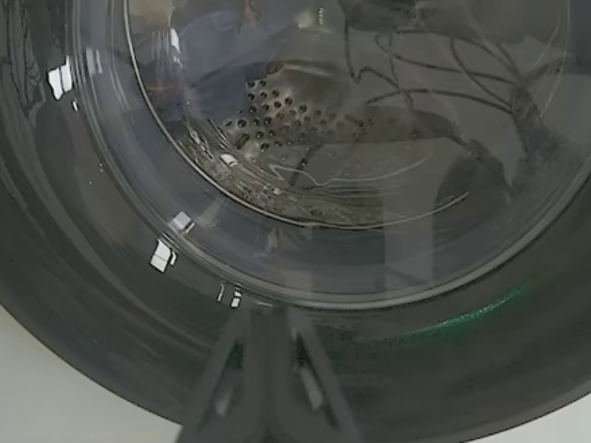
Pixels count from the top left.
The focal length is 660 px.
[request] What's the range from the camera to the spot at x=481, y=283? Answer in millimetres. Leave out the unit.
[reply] 375
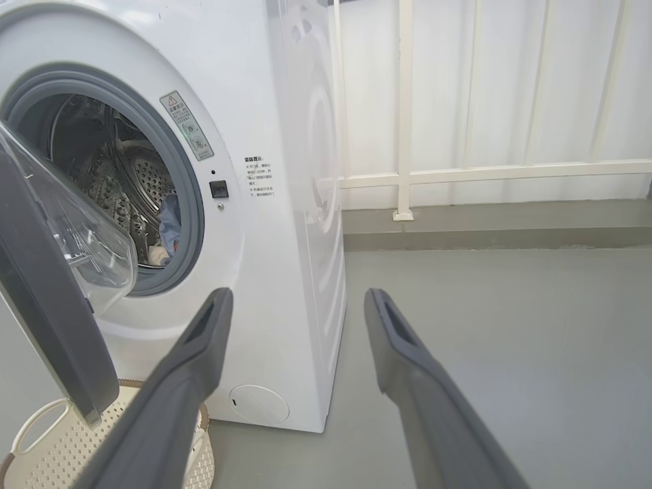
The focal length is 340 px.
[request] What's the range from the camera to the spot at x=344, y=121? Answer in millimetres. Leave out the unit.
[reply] 1119
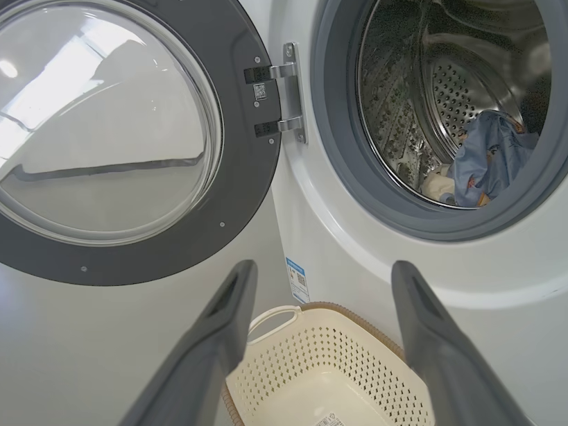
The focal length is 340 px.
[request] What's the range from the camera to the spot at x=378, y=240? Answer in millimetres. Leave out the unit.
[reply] 470
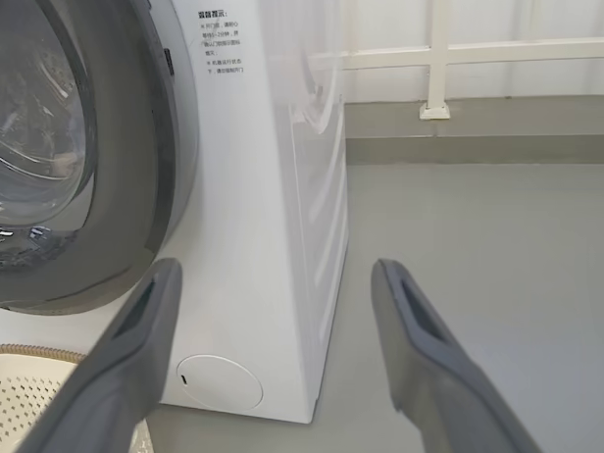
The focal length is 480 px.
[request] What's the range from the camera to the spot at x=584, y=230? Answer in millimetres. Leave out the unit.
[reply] 906
